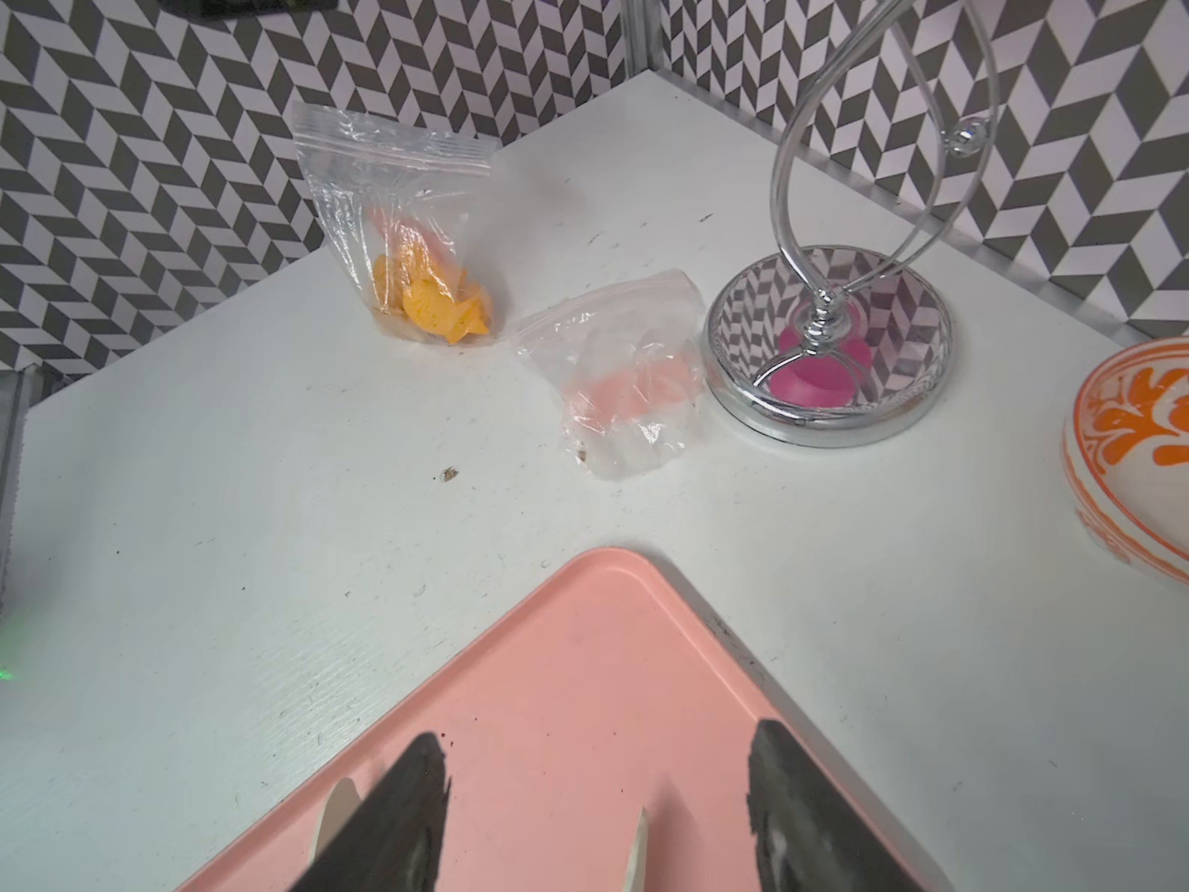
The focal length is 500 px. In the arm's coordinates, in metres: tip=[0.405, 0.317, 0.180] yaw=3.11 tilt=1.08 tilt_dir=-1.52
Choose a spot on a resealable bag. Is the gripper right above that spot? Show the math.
Resealable bag: pixel (386, 179)
Spot straight below the gripper: (623, 811)
Gap right in the picture ≈ -0.148 m
Gap up in the picture ≈ 0.369 m
Picture right, in the arm's axes = (cos(yaw), sin(yaw)) = (cos(3.11), sin(3.11)) = (-1.000, 0.032)
Picture up, in the arm's axes = (-sin(yaw), cos(yaw)) = (-0.032, -1.000)
Move = gap right × picture right + gap up × picture up = -0.148 × (-1.000, 0.032) + 0.369 × (-0.032, -1.000) = (0.136, -0.374) m
New position = tip + move = (0.405, 0.317) + (0.136, -0.374) = (0.541, -0.057) m
Length of the move = √(0.136² + (-0.374)²) = 0.398 m
Lined up (within 0.02 m)? 0.398 ≥ 0.02, so no
